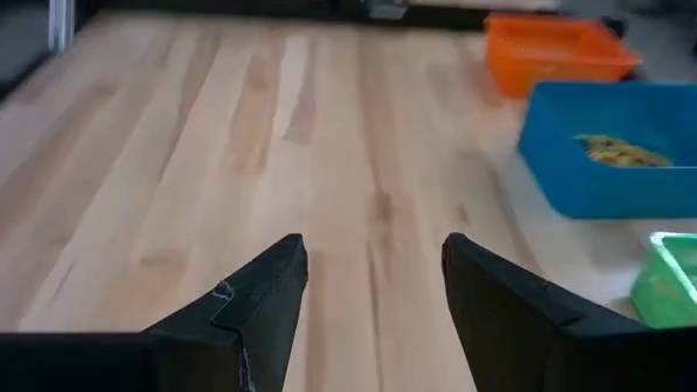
Input: Need depth of the point at [551, 135] from the camera.
Output: 32.8 cm
Input: What's the camera depth reading for the point at [504, 104]?
Output: 45.1 cm
Input: Can you tell how far the point at [272, 273] is from the camera?
Output: 7.9 cm
Input: Between the point at [692, 78] and the point at [343, 80], which is nearer the lens?
Output: the point at [343, 80]
Input: In terms of distance from the camera, does the point at [511, 92] exceed the point at [656, 1]?
Output: nope
